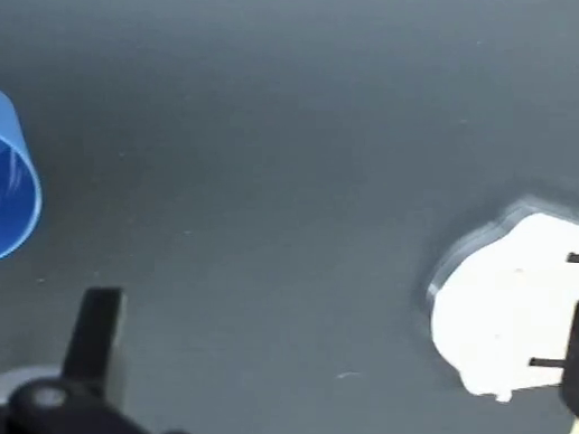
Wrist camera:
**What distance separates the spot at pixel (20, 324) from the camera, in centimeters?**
67.3 cm

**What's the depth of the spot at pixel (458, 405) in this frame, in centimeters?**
85.5 cm

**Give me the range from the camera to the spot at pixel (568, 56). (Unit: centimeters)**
72.4 cm

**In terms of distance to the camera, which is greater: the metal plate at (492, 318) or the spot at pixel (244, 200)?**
The metal plate at (492, 318)

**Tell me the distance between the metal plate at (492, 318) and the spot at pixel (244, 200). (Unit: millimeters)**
274 mm

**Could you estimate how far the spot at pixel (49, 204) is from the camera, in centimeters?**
63.6 cm

